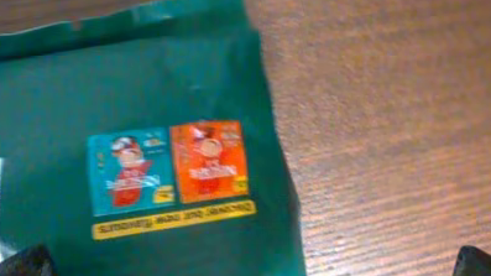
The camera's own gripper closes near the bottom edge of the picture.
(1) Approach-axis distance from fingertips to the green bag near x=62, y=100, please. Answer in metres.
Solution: About 0.037 m
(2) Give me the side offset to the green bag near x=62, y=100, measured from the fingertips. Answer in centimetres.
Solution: Left: 5.7 cm
